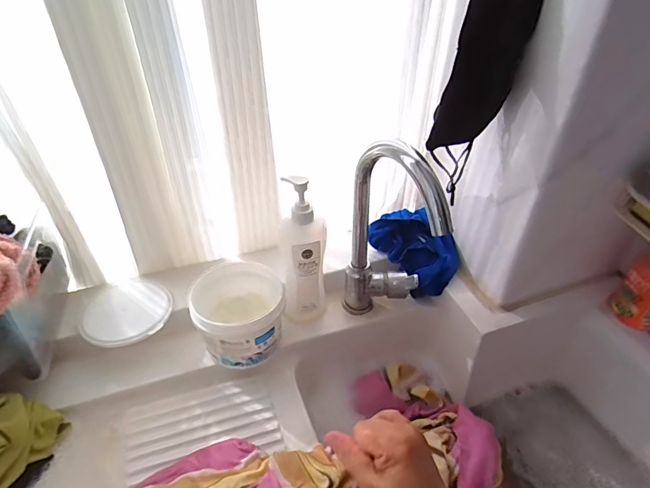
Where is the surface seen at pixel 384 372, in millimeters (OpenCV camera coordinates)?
(99, 213, 722)

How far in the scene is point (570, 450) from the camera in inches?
25.62

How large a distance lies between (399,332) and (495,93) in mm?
430

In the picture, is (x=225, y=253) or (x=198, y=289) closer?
(x=198, y=289)

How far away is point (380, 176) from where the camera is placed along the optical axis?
0.803 m

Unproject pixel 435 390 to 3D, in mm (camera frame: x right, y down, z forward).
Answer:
(183, 242, 721)

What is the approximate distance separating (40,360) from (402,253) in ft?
1.748

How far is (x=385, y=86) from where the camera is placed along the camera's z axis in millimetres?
668

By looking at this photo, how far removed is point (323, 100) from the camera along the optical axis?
2.365 feet

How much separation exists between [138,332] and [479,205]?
0.530m

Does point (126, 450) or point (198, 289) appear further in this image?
point (198, 289)

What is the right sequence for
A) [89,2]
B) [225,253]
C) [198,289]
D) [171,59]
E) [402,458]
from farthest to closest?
[225,253], [198,289], [171,59], [89,2], [402,458]

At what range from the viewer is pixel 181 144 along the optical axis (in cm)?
58.8

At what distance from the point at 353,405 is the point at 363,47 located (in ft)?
1.784

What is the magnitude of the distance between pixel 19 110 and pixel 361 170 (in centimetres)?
40.7

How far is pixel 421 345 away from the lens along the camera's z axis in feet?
2.492

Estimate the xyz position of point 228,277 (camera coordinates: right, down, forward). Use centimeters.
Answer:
(-14.5, 5.1, 65.5)

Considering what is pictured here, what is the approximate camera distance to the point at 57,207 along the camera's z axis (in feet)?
1.957

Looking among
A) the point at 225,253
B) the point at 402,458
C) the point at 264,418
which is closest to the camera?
the point at 402,458

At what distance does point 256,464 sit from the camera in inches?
18.71

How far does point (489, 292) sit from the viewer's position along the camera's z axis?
2.215 ft

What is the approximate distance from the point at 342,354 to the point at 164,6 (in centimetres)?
54.4
